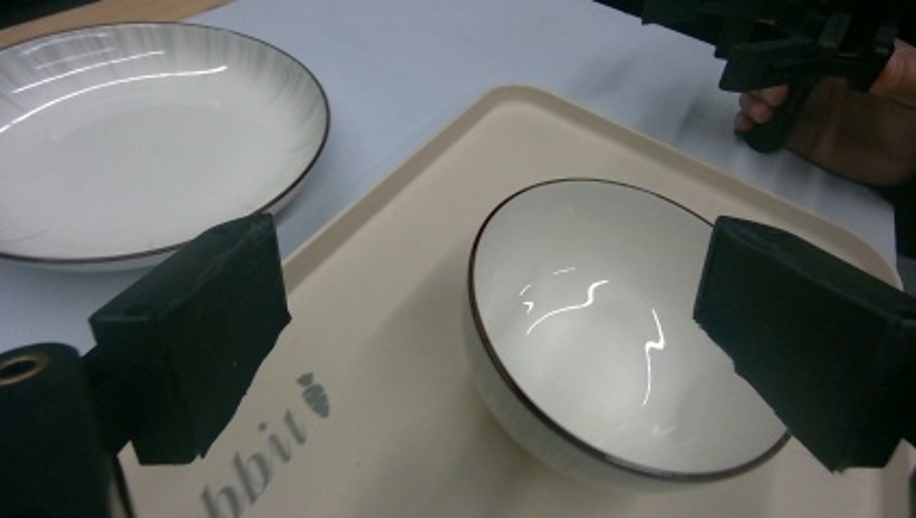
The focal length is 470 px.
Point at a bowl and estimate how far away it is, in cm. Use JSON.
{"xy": [612, 387], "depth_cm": 20.1}
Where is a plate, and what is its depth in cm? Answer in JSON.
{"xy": [167, 115], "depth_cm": 26.8}
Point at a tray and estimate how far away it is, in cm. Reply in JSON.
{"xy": [364, 437], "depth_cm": 17.8}
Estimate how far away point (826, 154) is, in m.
0.336
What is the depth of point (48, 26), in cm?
34.5
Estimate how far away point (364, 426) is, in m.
0.181
